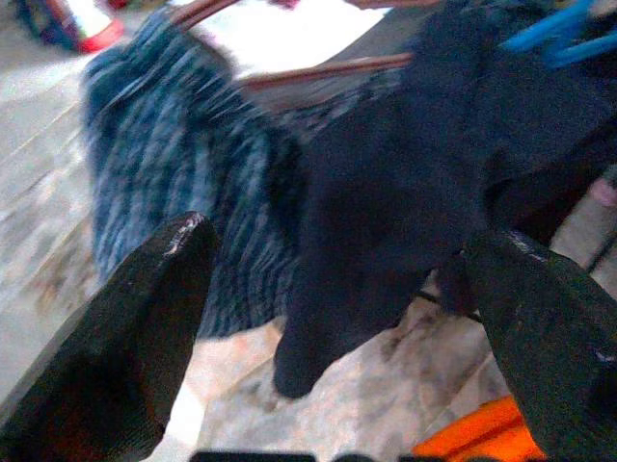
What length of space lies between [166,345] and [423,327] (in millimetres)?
946

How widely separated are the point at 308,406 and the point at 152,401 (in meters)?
0.794

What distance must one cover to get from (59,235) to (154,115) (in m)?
0.956

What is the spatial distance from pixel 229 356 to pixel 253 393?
0.092 m

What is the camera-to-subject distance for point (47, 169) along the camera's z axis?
3.547ft

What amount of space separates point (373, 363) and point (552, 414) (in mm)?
848

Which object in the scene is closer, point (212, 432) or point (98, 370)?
point (98, 370)

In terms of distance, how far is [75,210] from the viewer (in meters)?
1.008

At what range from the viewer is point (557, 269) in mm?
71

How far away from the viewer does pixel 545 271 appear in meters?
0.071

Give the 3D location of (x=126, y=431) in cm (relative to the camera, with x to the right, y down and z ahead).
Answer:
(-3.0, 3.3, 6.2)

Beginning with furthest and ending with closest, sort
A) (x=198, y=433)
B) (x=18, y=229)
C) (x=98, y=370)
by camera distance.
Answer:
(x=18, y=229), (x=198, y=433), (x=98, y=370)

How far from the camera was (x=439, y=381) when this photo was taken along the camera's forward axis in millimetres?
863

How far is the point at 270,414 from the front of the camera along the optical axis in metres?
0.770

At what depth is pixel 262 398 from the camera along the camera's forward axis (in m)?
0.786

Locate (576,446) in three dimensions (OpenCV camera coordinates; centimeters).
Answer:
(4.4, 3.6, 6.4)

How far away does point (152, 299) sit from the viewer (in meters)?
0.065

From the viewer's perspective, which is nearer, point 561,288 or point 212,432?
point 561,288

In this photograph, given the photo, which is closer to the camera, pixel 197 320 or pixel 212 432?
pixel 197 320

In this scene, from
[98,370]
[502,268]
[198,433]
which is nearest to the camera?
[98,370]

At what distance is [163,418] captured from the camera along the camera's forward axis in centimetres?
7.3

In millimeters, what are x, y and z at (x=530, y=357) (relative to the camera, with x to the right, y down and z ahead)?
(43, 25, 75)
